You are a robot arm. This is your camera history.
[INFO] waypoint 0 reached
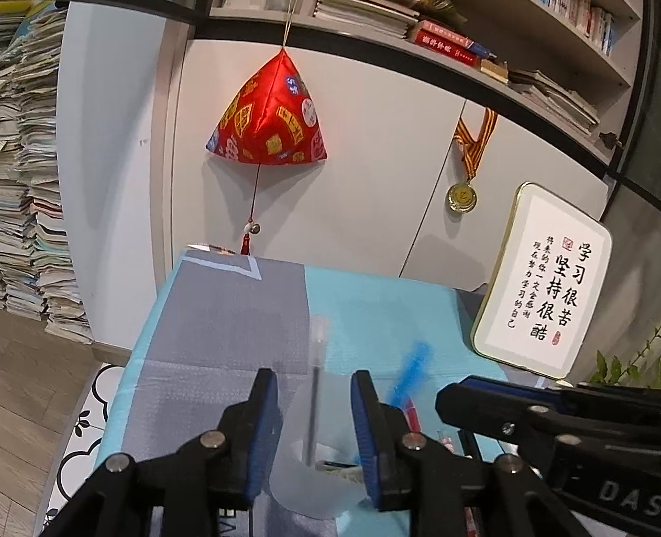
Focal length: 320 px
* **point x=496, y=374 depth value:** 14.1 in.
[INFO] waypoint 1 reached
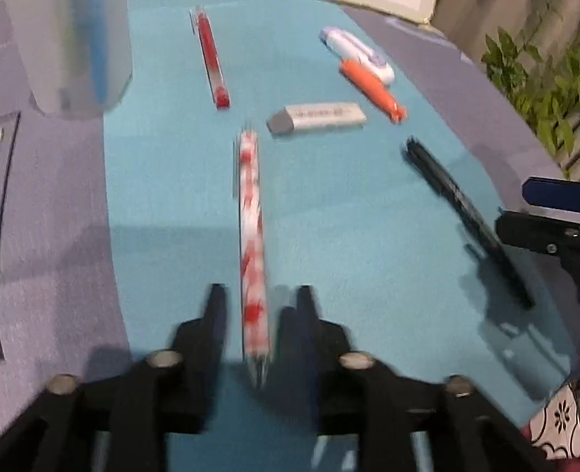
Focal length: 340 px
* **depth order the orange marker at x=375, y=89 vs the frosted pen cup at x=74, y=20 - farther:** The orange marker.
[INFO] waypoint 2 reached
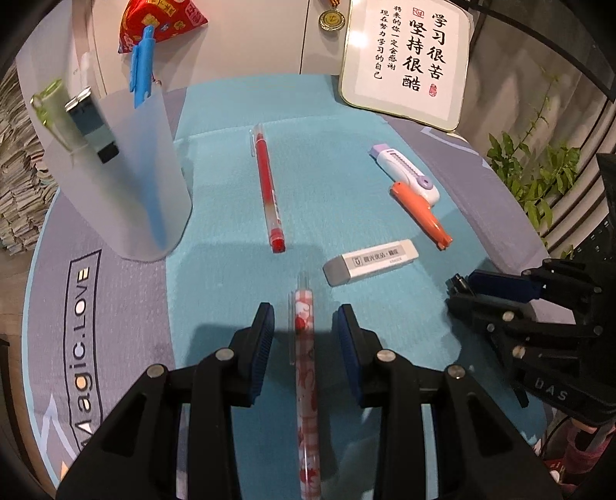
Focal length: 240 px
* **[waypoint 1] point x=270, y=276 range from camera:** 6.0 in.
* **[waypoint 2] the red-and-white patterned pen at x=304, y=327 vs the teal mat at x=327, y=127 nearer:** The red-and-white patterned pen.
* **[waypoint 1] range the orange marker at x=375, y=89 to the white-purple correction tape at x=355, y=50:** 1.8 in.
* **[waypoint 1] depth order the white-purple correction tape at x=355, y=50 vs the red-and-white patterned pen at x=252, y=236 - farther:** The white-purple correction tape.
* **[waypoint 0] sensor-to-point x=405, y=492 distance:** 2.3 in.
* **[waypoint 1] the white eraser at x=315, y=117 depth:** 7.8 in.
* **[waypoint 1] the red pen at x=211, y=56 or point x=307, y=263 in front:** Point x=307, y=263.
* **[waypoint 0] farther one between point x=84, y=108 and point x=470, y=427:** Point x=84, y=108.
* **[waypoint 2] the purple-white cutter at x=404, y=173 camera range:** 7.3 in.
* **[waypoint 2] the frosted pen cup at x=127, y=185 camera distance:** 3.4 in.
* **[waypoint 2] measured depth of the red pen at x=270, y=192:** 6.6 in.
